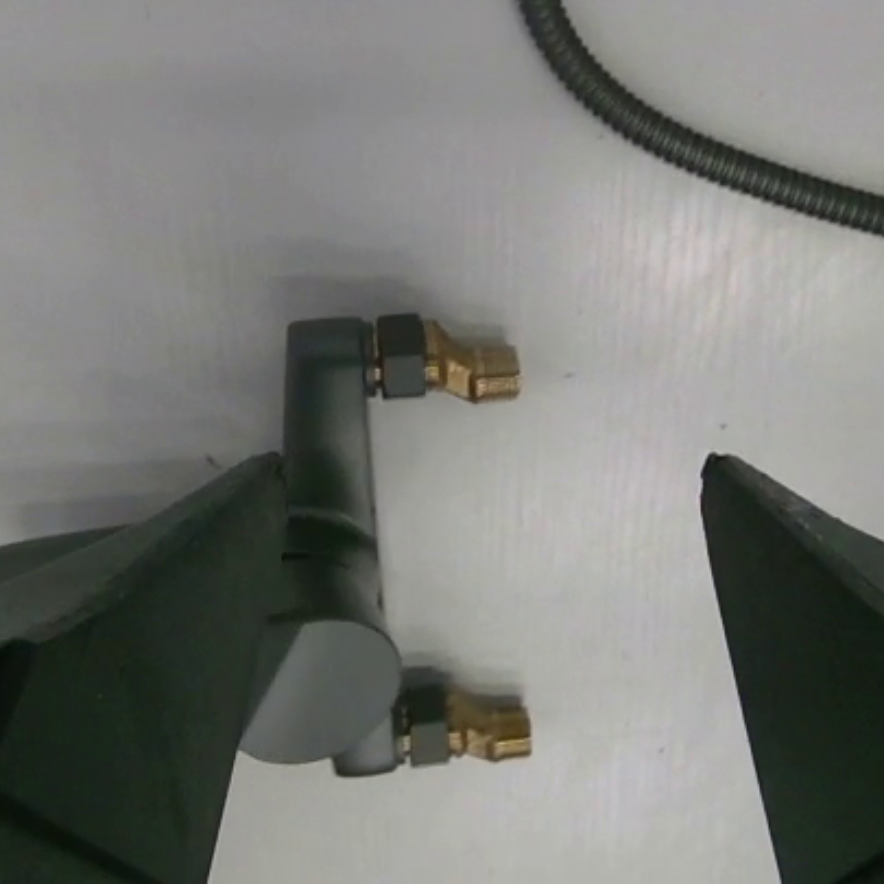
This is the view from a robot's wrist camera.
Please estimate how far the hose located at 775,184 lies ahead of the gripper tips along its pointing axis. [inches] about 5.8 in
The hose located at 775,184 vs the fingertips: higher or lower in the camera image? higher
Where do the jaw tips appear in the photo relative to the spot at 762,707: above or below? above
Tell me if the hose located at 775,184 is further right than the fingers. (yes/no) yes
